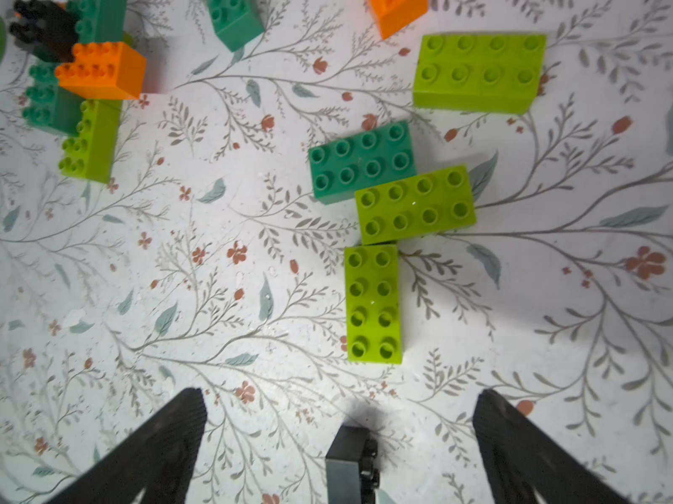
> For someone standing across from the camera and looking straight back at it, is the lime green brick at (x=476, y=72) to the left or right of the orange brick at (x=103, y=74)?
left
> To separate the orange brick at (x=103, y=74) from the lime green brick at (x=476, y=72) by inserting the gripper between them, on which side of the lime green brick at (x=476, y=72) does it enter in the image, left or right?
left
